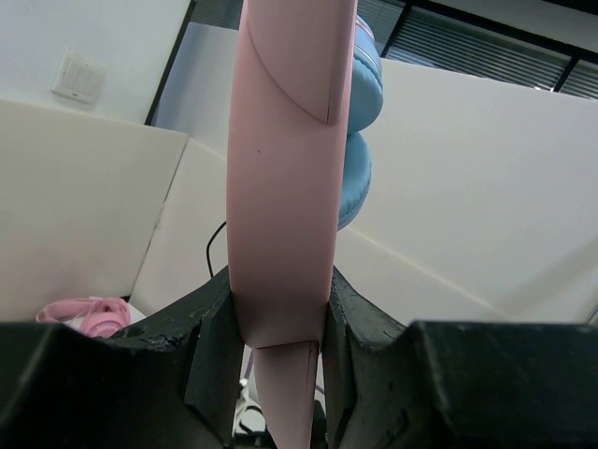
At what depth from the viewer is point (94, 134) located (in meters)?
0.78

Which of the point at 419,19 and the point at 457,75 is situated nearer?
the point at 457,75

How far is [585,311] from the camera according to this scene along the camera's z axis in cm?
68.8

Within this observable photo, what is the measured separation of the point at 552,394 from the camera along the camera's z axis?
32 mm

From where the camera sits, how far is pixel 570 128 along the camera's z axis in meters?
0.67

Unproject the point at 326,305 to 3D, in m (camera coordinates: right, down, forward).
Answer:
(0.008, 0.022, 0.104)

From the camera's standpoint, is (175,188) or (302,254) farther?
(175,188)

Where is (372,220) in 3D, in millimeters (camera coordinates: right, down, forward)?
(164, -17, 823)

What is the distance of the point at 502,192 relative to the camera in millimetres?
719

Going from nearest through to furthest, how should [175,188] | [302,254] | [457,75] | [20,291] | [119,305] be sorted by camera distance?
[302,254] < [457,75] < [20,291] < [119,305] < [175,188]

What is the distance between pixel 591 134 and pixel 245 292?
2.614ft

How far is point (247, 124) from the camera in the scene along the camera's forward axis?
86mm

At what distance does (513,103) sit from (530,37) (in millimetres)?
2426

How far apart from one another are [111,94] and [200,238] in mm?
426

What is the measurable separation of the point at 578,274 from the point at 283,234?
0.80 meters

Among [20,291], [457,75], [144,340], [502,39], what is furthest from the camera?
[502,39]

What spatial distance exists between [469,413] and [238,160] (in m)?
0.07

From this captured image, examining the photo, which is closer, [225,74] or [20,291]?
[20,291]

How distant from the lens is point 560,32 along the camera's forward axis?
2.46 m

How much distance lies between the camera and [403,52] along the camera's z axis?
2.80 metres

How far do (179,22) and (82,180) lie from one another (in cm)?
42.8

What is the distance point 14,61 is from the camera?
63.0 centimetres

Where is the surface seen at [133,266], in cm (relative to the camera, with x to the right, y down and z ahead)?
(-50.3, 11.6, 110.7)
